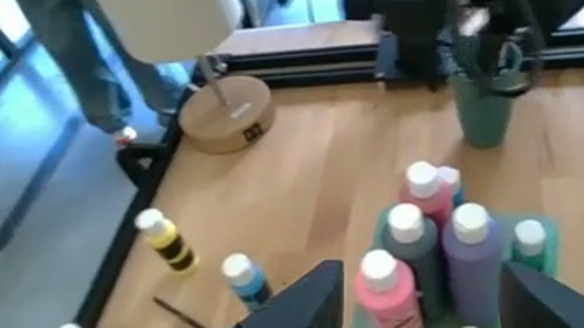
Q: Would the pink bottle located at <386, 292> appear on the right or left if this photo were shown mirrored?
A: Left
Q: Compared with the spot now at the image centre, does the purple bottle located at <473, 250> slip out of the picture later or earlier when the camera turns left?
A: Earlier
